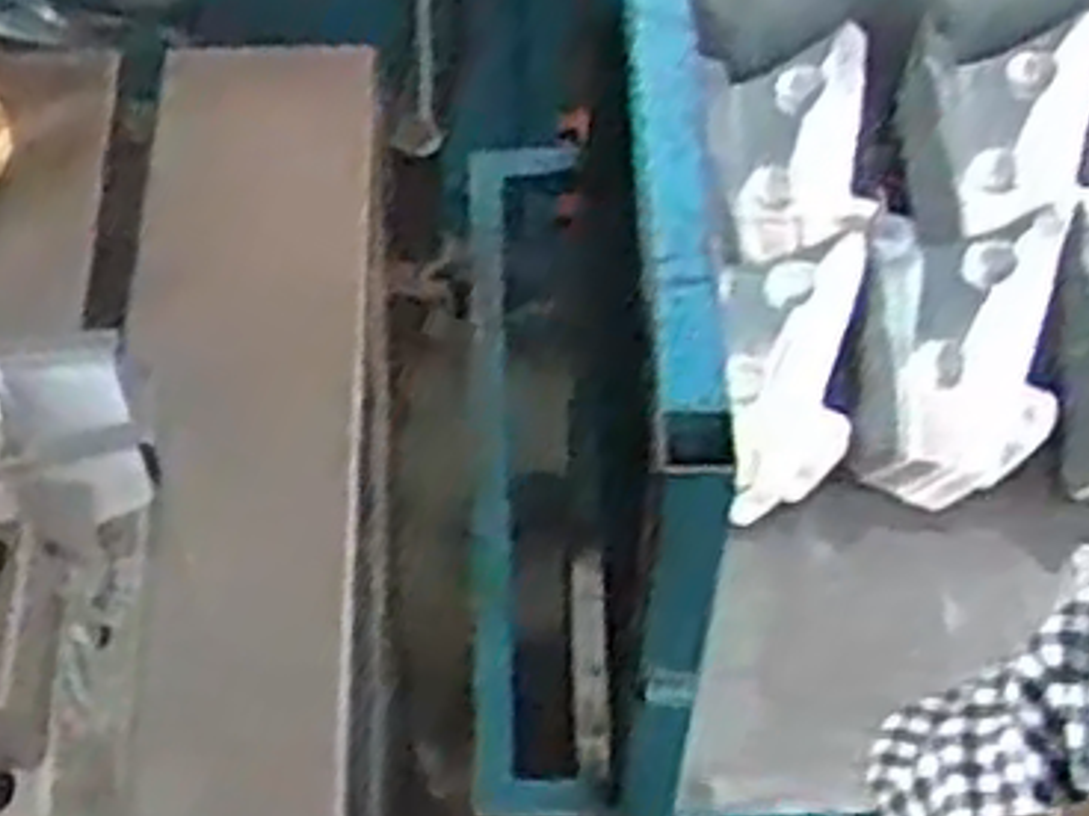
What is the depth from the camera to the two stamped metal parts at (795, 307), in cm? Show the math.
Opposite edges: (792, 57), (808, 497)
Real size across the view ≈ 33.5 cm
Size in the image = sqrt((808 - 792)^2 + (497 - 57)^2) = 440 px
Focal length ≈ 1730 px
Distance from the camera = focal length * real size / size in the image = 1730 * 33.5 / 440 = 131.7 cm
